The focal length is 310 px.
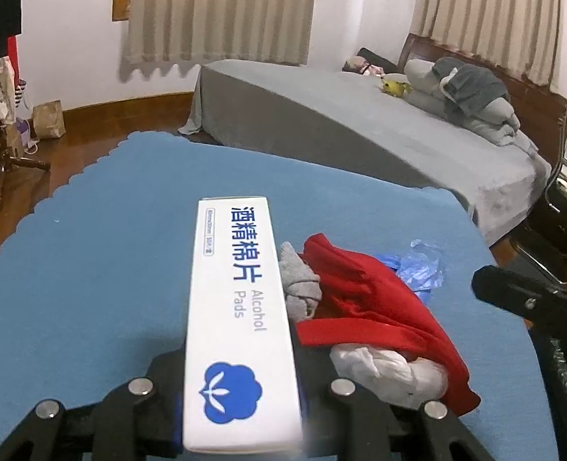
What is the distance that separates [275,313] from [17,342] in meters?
0.219

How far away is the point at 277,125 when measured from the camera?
129.7 centimetres

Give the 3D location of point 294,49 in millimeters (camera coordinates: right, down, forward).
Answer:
(149, -1635, 2486)

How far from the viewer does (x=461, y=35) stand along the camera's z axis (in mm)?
2087

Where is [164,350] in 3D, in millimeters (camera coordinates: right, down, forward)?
(-82, 84, 196)

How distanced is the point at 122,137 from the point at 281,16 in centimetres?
167.0

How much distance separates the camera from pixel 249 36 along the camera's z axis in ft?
7.214

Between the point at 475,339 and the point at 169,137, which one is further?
the point at 169,137

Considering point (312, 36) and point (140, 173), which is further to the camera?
point (312, 36)

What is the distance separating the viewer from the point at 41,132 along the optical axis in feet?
5.267

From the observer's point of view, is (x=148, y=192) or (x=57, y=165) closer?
(x=148, y=192)

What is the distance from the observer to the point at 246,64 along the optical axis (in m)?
1.646

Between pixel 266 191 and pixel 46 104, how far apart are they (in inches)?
84.37

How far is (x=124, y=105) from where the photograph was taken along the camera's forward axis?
6.498 feet

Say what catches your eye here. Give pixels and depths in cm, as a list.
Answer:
- box [240, 327]: 8.8 cm
- desk [62, 276]: 22.7 cm

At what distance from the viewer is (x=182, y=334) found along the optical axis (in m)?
0.210

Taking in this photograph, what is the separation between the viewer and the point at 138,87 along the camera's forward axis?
2002 mm

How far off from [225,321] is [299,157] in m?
1.184
